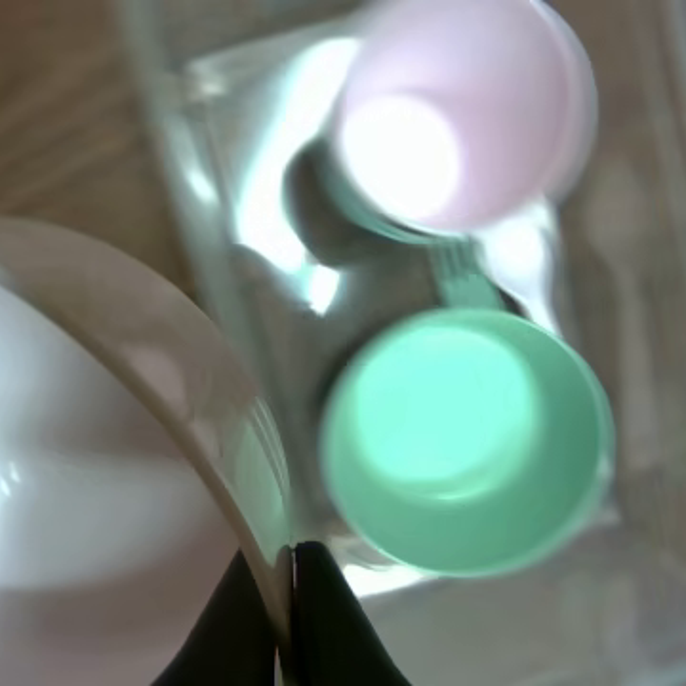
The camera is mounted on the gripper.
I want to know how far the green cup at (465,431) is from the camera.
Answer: The estimated depth of the green cup at (465,431) from the camera is 30 centimeters.
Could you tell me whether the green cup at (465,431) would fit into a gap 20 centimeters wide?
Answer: yes
